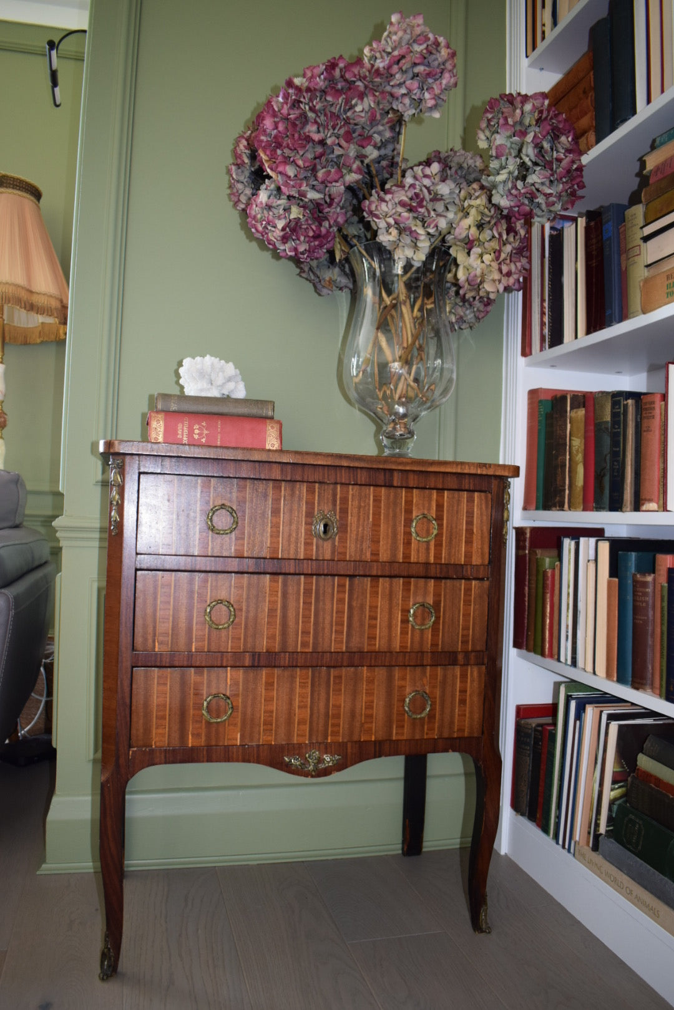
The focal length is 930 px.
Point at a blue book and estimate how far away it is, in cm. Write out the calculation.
Position in the image: (626, 606)
Edges: (620, 682), (634, 550)
Span in pixels = sqrt((634 - 620)^2 + (682 - 550)^2) = 133 px
True span: about 21.1 cm
Depth = focal length * true span / span in pixels = 930 * 21.1 / 133 = 147.5 cm
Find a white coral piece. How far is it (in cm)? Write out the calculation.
Position in the image: (210, 378)
Edges: (178, 370), (244, 386)
Span in pixels = sqrt((244 - 178)^2 + (386 - 370)^2) = 68 px
True span: about 11.2 cm
Depth = focal length * true span / span in pixels = 930 * 11.2 / 68 = 153.2 cm
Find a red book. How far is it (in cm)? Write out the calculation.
Position in the image: (213, 429)
Edges: (148, 425), (280, 434)
Span in pixels = sqrt((280 - 148)^2 + (434 - 425)^2) = 132 px
True span: about 19.9 cm
Depth = focal length * true span / span in pixels = 930 * 19.9 / 132 = 140.2 cm
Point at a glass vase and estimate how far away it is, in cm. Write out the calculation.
Position in the image: (398, 341)
Edges: (388, 250), (400, 454)
Span in pixels = sqrt((400 - 388)^2 + (454 - 250)^2) = 204 px
True span: about 33.2 cm
Depth = focal length * true span / span in pixels = 930 * 33.2 / 204 = 151.4 cm
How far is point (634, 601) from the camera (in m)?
1.464
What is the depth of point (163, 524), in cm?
131.9
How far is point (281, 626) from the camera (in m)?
1.357
